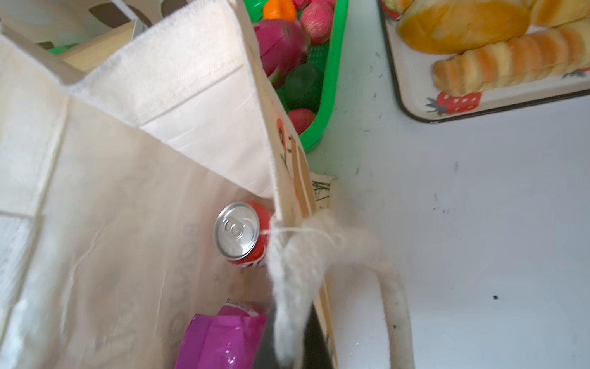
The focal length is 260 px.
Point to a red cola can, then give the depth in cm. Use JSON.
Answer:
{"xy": [240, 234], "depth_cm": 25.1}

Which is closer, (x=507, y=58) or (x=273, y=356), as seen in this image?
(x=273, y=356)

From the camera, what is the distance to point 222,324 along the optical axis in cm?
21.9

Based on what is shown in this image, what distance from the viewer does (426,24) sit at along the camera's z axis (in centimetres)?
33.1

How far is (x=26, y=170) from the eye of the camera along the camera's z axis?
0.453 ft

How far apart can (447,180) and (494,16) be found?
0.19 m

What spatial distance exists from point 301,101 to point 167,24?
258mm

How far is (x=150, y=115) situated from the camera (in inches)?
6.07

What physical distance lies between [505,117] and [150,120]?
0.38m

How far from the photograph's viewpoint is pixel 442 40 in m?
0.33

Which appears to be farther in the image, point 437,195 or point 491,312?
point 437,195

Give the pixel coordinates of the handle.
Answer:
(399, 321)

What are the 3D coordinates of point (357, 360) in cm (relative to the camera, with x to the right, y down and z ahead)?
(7.0, 18.2, 30.5)

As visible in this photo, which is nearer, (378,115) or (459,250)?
(459,250)

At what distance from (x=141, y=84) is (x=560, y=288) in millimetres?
387

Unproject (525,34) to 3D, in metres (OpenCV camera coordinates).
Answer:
(0.283, -0.173, 0.312)

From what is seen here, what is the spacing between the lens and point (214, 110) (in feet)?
0.51

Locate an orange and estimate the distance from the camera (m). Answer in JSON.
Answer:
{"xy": [279, 7], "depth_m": 0.411}

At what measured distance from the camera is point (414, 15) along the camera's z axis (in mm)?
342

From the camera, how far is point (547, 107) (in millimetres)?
299

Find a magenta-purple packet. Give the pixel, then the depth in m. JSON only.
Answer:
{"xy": [220, 345], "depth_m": 0.213}
